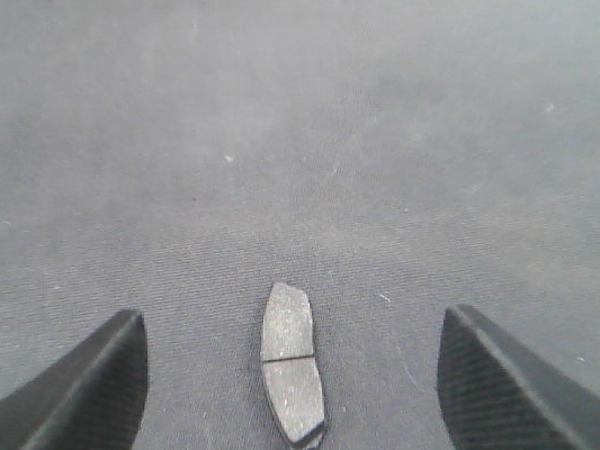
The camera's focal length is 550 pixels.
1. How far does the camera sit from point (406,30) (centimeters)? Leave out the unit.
53.3
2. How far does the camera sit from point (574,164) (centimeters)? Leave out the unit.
43.3
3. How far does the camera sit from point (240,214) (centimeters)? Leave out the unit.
41.3
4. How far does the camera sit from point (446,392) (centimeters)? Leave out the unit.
11.9
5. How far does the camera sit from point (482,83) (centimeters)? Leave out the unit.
48.8
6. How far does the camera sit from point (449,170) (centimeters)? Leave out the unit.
43.2
